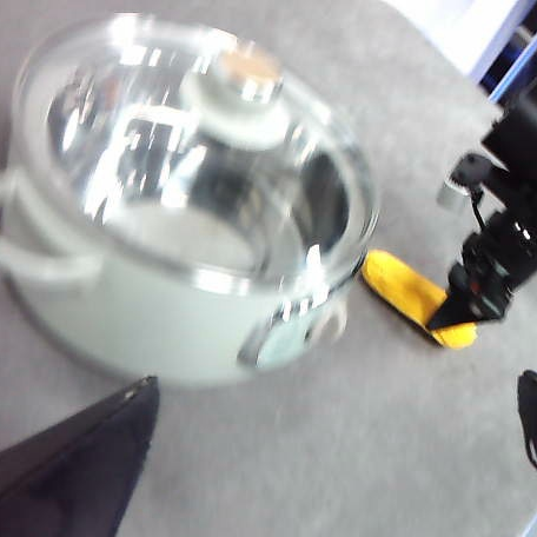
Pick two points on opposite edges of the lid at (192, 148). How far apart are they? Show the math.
Physical size: about 23.9 cm
Opposite edges: (25, 68), (369, 233)
Apparent size = sqrt((369 - 25)^2 + (233 - 68)^2) = 382 px
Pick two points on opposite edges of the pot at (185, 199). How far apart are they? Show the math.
Physical size: about 21.8 cm
Opposite edges: (9, 155), (361, 258)
Apparent size = sqrt((361 - 9)^2 + (258 - 155)^2) = 367 px
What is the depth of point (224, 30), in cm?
74.2
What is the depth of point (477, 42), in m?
1.469
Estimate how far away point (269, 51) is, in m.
0.756
